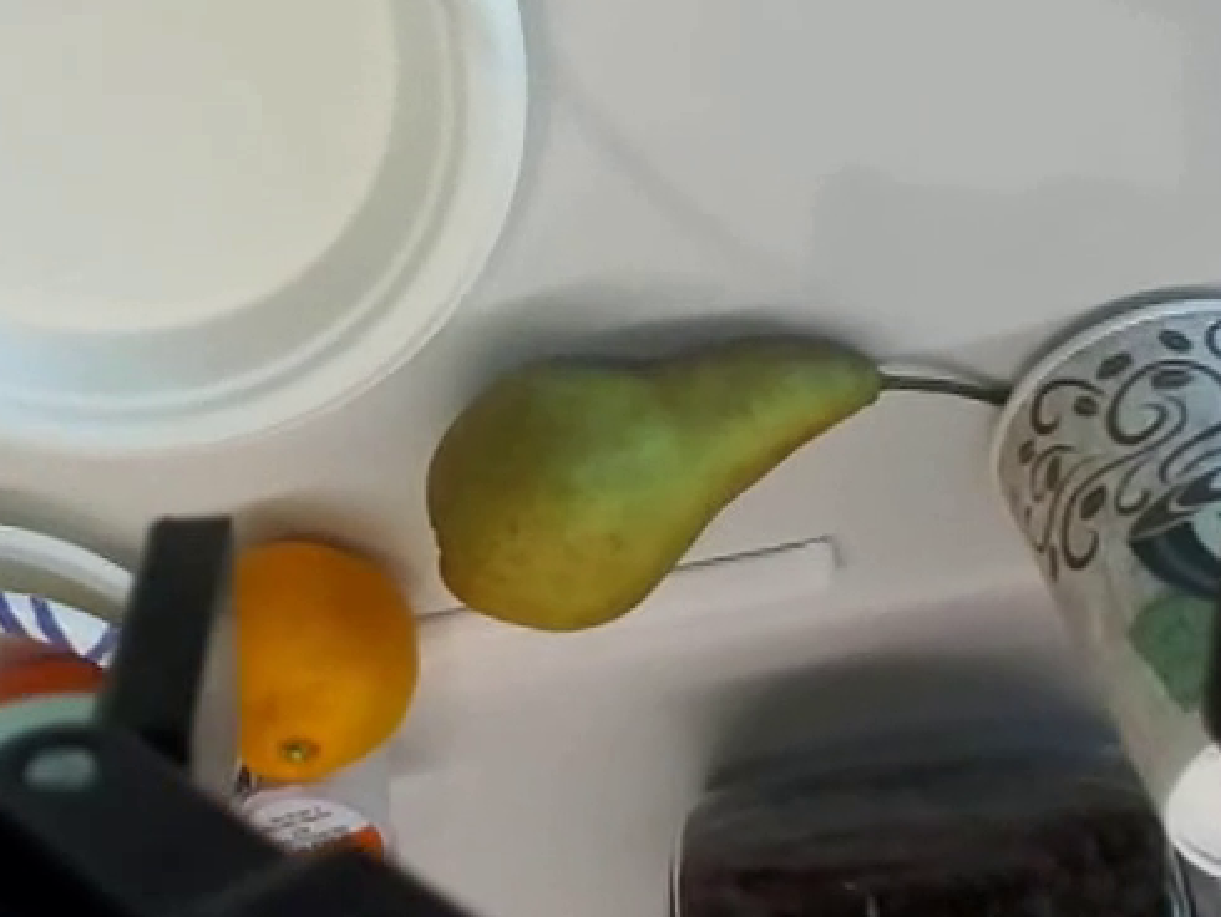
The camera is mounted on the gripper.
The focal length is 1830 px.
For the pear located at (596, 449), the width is 5.4 centimeters.
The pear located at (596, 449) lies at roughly 43.7 centimeters from the camera.
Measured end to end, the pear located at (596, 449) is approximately 9.6 centimeters.
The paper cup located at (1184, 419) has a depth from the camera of 41.5 centimeters.
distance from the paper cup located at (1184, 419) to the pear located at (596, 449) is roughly 13.3 centimeters
